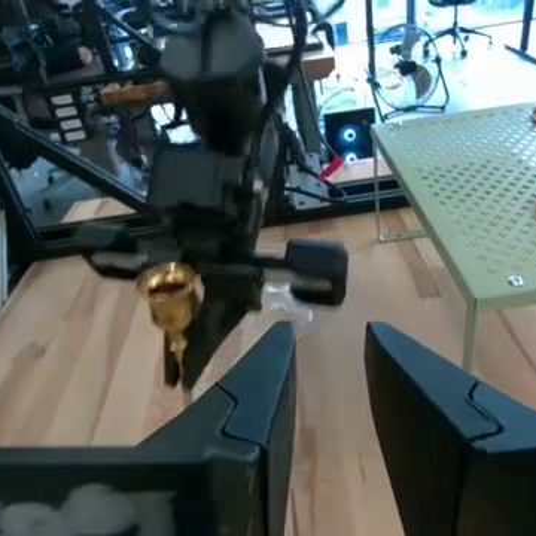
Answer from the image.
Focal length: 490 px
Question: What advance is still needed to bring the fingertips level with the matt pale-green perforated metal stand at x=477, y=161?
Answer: Approx. 35.4 cm

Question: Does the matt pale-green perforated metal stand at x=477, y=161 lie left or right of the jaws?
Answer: Right

